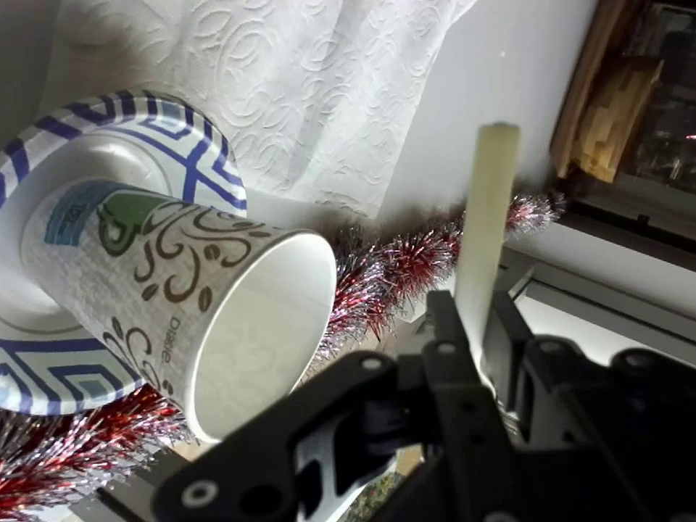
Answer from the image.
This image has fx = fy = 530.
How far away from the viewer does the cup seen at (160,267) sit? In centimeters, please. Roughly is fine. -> 19 cm
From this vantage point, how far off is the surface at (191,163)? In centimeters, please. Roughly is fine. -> 26 cm
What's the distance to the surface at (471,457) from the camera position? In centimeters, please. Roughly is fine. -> 8 cm
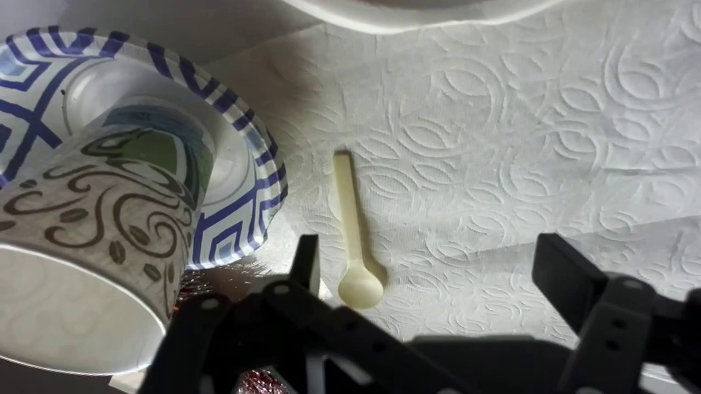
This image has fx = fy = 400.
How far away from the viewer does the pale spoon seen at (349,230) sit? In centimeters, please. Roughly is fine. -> 26 cm
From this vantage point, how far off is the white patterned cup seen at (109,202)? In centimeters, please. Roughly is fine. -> 14 cm
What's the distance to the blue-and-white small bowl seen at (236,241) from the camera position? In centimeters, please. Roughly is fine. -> 24 cm
